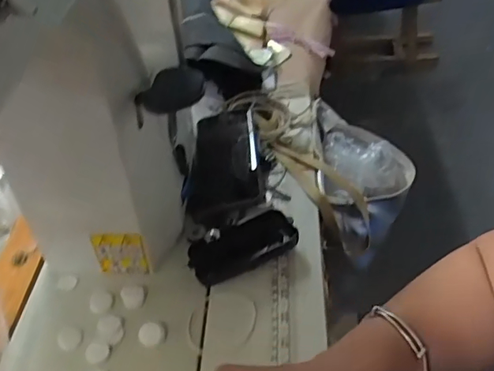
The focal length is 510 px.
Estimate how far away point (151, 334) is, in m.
0.458
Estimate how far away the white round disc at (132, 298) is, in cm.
49.6
